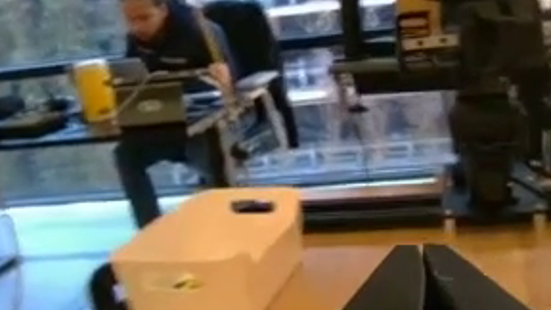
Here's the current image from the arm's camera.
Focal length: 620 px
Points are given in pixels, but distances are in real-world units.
The distance separating point column 150, row 205 and point column 134, row 43 is roughly 73.1 cm.
Comparing how far point column 138, row 88 and point column 134, row 43 are from the camera, the nearer is point column 138, row 88.
The estimated distance from point column 534, row 37 to point column 186, row 276 is 36.1 cm.
Seen from the camera, point column 150, row 205 lies at a depth of 290.7 cm.
Depth-wise, of point column 527, row 234 and point column 186, row 276, the nearer is point column 186, row 276.
Point column 534, row 37 lies at roughly 45.0 cm from the camera.
From the lens, point column 477, row 142 is about 70.5 cm away.
